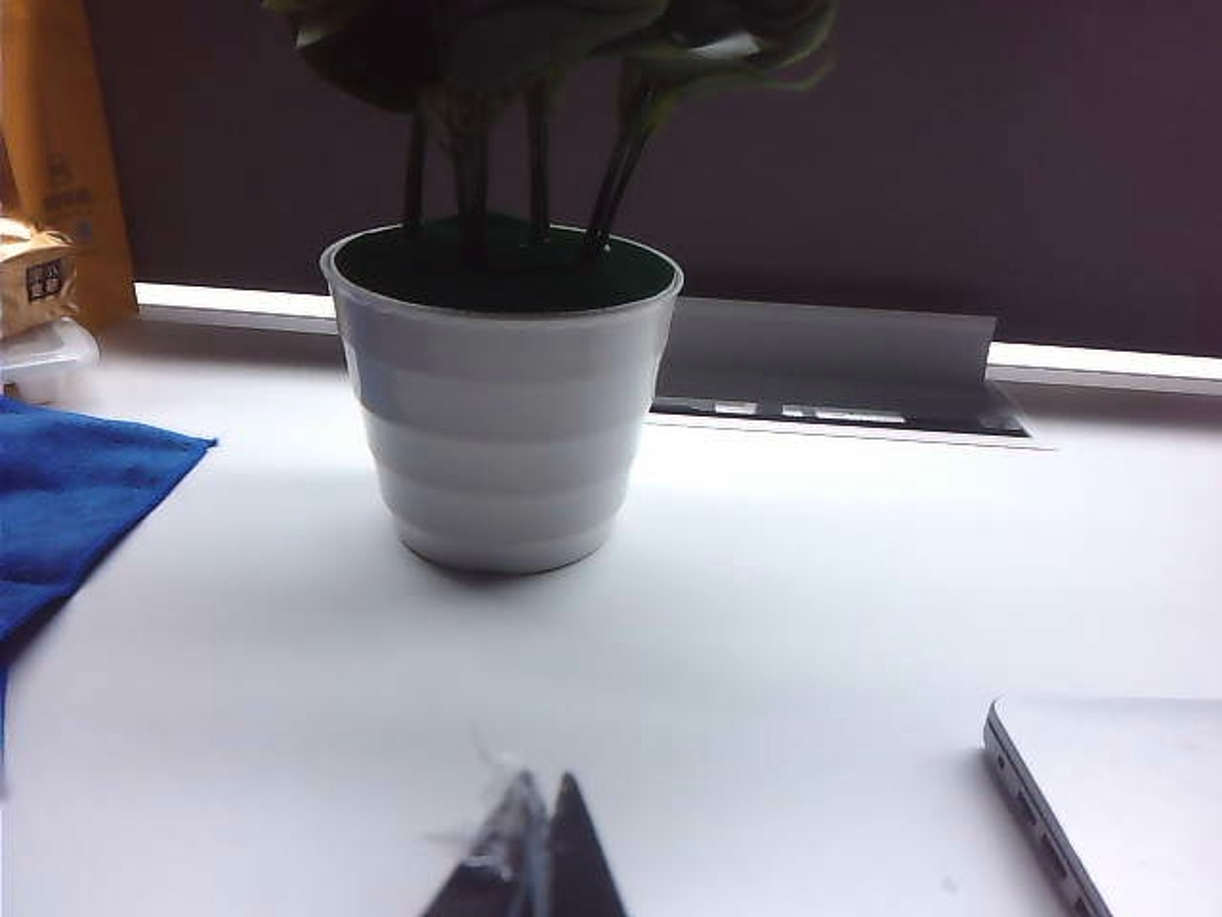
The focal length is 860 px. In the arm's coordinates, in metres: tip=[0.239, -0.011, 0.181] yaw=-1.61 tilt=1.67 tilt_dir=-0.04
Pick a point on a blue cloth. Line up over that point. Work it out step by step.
Blue cloth: at (83, 478)
Going straight down, the gripper lands: below the image
Offset right in the image ≈ -0.264 m
Offset up in the image ≈ 0.327 m
Image right, in the arm's axes = (cos(yaw), sin(yaw)) = (cos(-1.61), sin(-1.61)) = (-0.039, -0.999)
Image up, in the arm's axes = (-sin(yaw), cos(yaw)) = (0.999, -0.039)
Move = offset right * image right + offset up * image up = -0.264 * (-0.039, -0.999) + 0.327 * (0.999, -0.039) = (0.337, 0.251) m
Goal = tip + move = (0.239, -0.011) + (0.337, 0.251) = (0.576, 0.240) m
Distance to move = sqrt(0.337^2 + 0.251^2) = 0.420 m
Lined up before moving (within 0.02 m)? 0.420 >= 0.02, so no
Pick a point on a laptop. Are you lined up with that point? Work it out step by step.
Laptop: at (1114, 782)
Going straight down, the gripper lands: below the image
Offset right in the image ≈ 0.172 m
Offset up in the image ≈ 0.151 m
Image right, in the arm's axes = (cos(yaw), sin(yaw)) = (cos(-1.61), sin(-1.61)) = (-0.039, -0.999)
Image up, in the arm's axes = (-sin(yaw), cos(yaw)) = (0.999, -0.039)
Move = offset right * image right + offset up * image up = 0.172 * (-0.039, -0.999) + 0.151 * (0.999, -0.039) = (0.144, -0.178) m
Goal = tip + move = (0.239, -0.011) + (0.144, -0.178) = (0.383, -0.189) m
Distance to move = sqrt(0.144^2 + (-0.178)^2) = 0.229 m
Lined up (within 0.02 m)? 0.229 >= 0.02, so no
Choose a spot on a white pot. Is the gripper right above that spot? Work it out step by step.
White pot: at (503, 419)
Going straight down, the gripper lands: below the image
Offset right in the image ≈ -0.042 m
Offset up in the image ≈ 0.256 m
Image right, in the arm's axes = (cos(yaw), sin(yaw)) = (cos(-1.61), sin(-1.61)) = (-0.039, -0.999)
Image up, in the arm's axes = (-sin(yaw), cos(yaw)) = (0.999, -0.039)
Move = offset right * image right + offset up * image up = -0.042 * (-0.039, -0.999) + 0.256 * (0.999, -0.039) = (0.257, 0.032) m
Goal = tip + move = (0.239, -0.011) + (0.257, 0.032) = (0.496, 0.021) m
Distance to move = sqrt(0.257^2 + 0.032^2) = 0.259 m
Lined up (within 0.02 m)? 0.259 >= 0.02, so no
